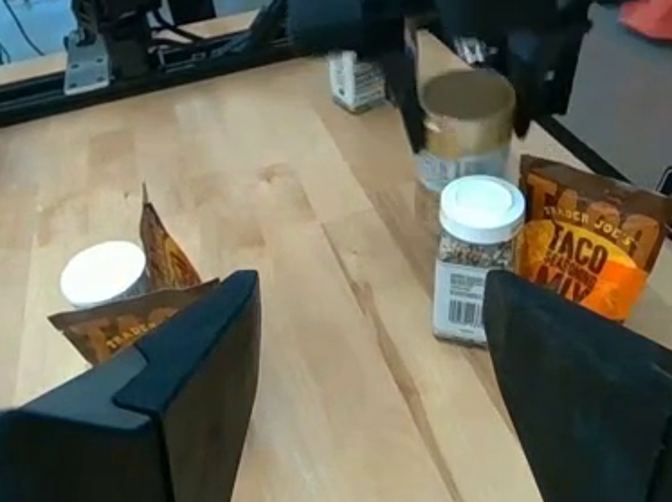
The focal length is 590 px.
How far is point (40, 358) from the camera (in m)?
0.399
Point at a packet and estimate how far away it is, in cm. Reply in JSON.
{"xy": [595, 218], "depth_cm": 30.3}
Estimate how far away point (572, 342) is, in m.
0.076
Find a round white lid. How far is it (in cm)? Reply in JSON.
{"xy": [483, 204], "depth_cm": 31.1}
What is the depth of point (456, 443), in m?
0.321
